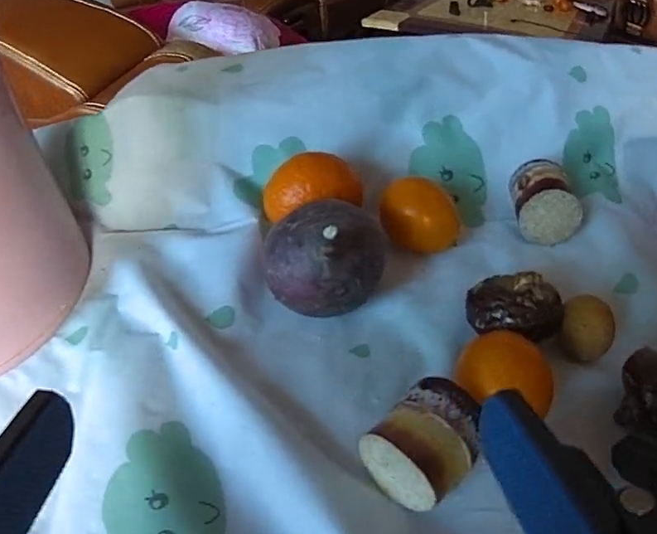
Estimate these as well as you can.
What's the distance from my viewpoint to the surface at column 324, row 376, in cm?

19.7

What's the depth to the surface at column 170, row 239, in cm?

25.7

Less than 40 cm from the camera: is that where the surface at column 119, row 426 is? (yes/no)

yes

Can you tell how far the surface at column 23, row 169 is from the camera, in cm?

20.4

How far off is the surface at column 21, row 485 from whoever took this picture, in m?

0.074

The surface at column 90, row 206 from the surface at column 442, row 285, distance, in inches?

8.1

